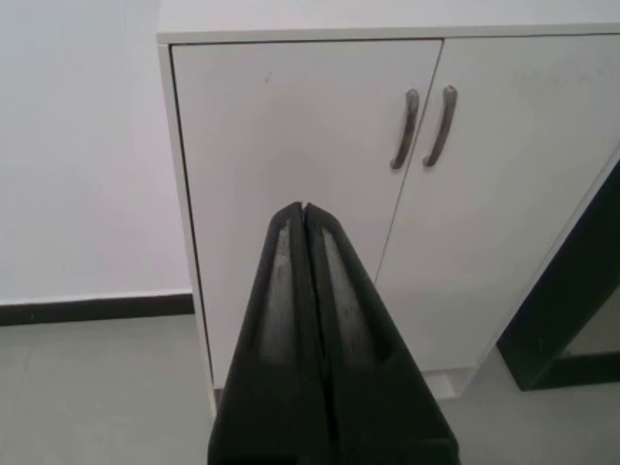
pixel (597, 134) z distance from camera: 560 mm
pixel (339, 135) → pixel (597, 134) length: 300 mm
pixel (81, 62)-to-pixel (557, 284) depth gap: 261 mm
range pixel (217, 168) to pixel (190, 203): 52 mm
